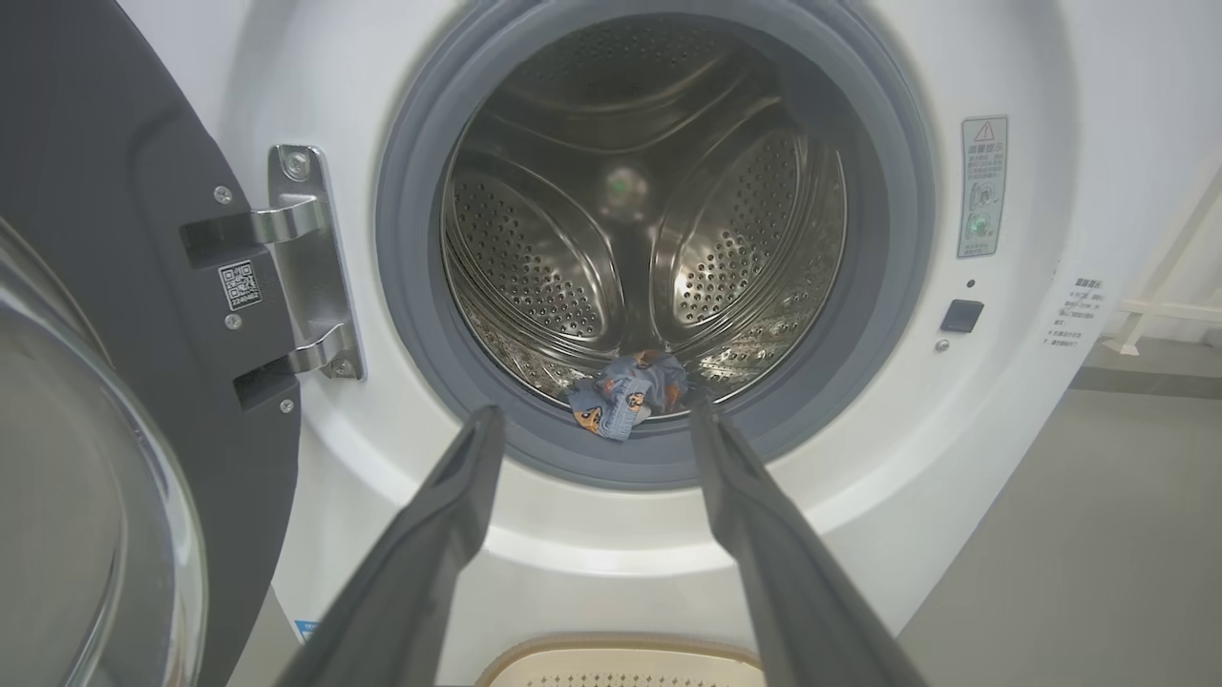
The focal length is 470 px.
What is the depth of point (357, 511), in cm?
32.6
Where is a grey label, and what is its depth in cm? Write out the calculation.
Location: (986, 146)
Edge pixels: (981, 254), (985, 117)
Apparent size = √((985 - 981)² + (254 - 117)²) = 137 px
Real size ≈ 8.1 cm
Depth = focal length × real size / apparent size = 470 × 8.1 / 137 = 27.8 cm
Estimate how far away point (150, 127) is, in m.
0.159
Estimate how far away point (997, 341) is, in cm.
30.5
